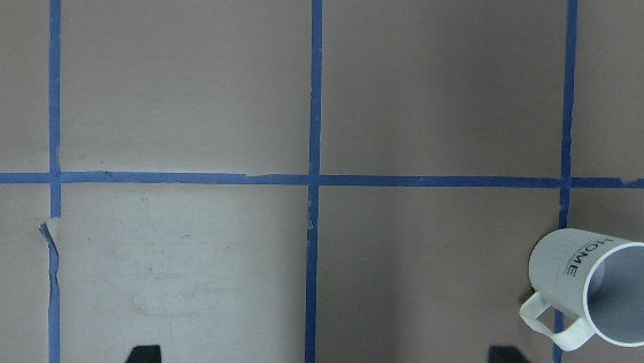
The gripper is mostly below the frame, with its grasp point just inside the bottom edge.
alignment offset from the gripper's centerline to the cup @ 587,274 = right: 22.7cm, then down: 5.6cm
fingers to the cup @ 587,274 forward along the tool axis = 25.4cm
